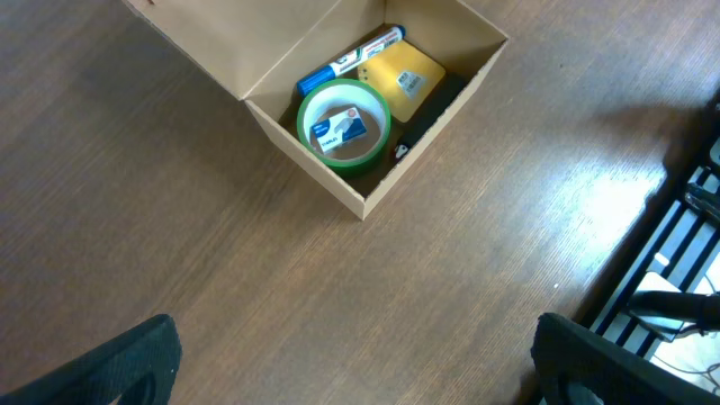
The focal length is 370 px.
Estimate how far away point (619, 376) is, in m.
0.07
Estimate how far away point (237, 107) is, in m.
0.41
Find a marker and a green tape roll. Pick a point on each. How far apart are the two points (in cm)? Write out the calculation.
Marker: at (343, 65), depth ≈ 36.4 cm
Green tape roll: at (343, 91), depth ≈ 36.6 cm
Gap in the image plane ≈ 2.5 cm
Depth gap = 36.6 - 36.4 = 0.2 cm
Total distance = √(gap in the image plane² + depth gap²) = √(2.5² + 0.2²) = 2.5 cm
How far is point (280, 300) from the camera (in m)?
0.37
